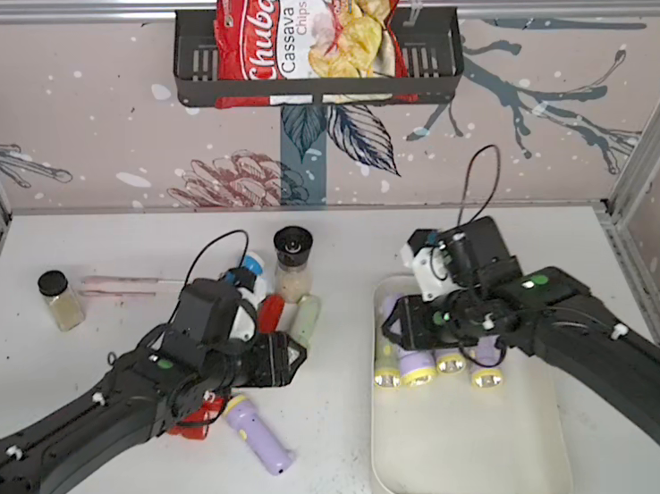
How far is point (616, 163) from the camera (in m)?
1.21
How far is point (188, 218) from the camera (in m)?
1.25
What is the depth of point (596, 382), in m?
0.64
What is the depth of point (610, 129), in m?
1.16
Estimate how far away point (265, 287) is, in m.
1.12
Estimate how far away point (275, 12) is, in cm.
87.4
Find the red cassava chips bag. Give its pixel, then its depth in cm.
(268, 27), 88.6 cm
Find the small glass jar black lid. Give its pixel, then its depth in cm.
(67, 308), 102.5 cm
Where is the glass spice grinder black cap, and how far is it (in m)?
(293, 244), 1.024 m
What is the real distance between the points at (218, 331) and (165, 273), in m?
0.47
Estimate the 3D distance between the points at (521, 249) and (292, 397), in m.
0.45
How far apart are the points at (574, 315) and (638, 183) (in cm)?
79.4
